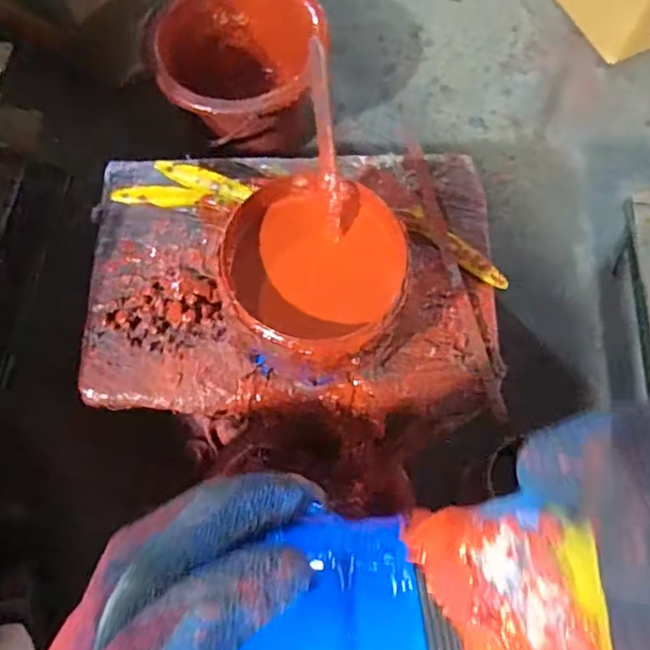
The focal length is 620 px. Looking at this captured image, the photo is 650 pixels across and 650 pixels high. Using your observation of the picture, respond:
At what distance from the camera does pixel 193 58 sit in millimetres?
786

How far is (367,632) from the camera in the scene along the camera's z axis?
15.8 cm

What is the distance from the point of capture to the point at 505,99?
0.900 meters

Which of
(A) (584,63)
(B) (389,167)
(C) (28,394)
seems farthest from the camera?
(A) (584,63)

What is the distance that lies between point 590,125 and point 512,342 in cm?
33.6

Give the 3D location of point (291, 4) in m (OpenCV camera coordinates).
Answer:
(-0.042, -0.393, 0.780)

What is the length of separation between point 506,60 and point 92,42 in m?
0.582

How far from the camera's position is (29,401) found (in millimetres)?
789

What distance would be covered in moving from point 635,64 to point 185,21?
0.626 meters

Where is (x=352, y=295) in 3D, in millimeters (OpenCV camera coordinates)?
(22, -23, 498)

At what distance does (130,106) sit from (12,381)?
1.358ft

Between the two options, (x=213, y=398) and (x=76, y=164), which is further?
(x=76, y=164)

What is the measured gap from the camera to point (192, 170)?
23.58 inches

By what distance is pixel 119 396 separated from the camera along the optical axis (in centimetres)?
55.5

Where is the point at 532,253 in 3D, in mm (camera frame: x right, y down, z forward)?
(262, -90, 793)

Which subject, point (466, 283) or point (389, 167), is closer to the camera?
point (466, 283)

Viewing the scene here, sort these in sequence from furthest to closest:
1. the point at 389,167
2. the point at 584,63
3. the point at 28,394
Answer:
the point at 584,63
the point at 28,394
the point at 389,167

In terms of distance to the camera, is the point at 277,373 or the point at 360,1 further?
the point at 360,1

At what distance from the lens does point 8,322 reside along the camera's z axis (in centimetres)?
75.9

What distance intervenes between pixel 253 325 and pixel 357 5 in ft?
2.349

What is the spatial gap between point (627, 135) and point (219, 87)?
552 millimetres

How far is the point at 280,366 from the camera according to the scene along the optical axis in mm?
557

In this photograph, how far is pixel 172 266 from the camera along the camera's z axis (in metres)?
0.598
